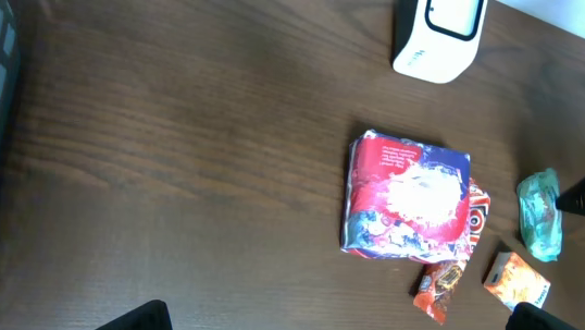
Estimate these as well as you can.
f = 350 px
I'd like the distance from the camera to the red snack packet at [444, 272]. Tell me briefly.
It's 388 millimeters away.
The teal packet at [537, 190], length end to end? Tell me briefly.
It's 114 millimeters long.
